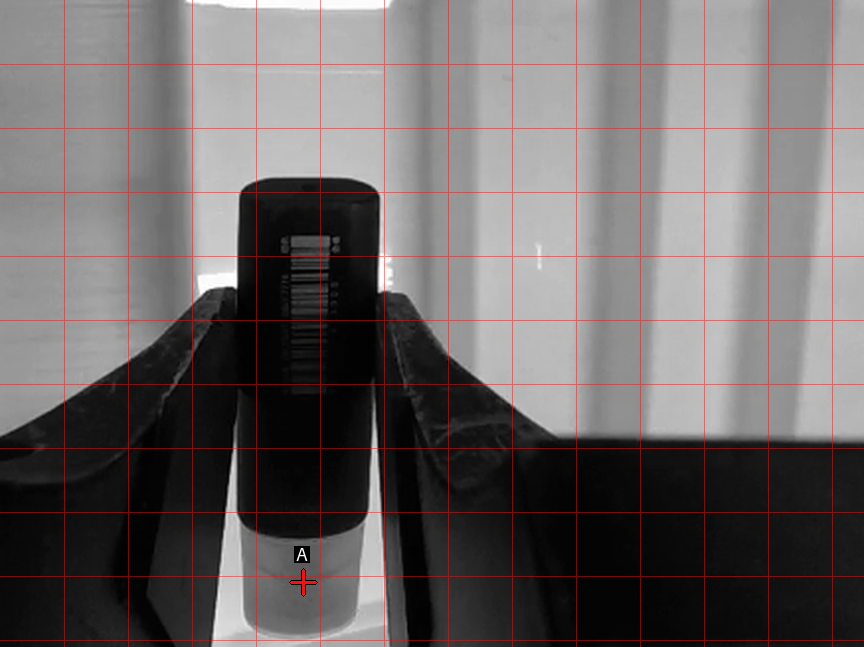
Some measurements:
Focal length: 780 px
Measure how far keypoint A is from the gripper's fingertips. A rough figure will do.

Around 0.06 meters.

